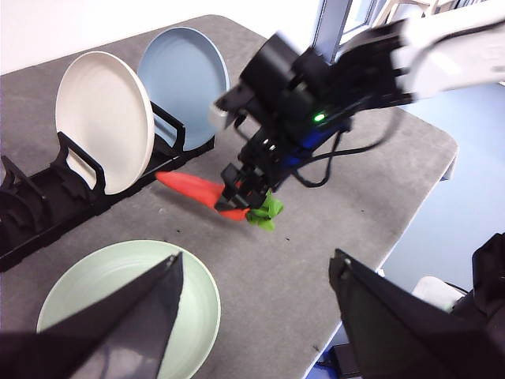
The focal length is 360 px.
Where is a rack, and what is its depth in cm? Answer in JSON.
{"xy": [43, 205], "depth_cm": 45.6}
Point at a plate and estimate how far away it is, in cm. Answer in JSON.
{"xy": [183, 74], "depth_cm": 62.2}
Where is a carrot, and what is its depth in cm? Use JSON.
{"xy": [203, 191], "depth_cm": 52.3}
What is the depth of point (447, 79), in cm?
29.6
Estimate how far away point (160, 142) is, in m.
0.615
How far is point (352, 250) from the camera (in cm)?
55.2
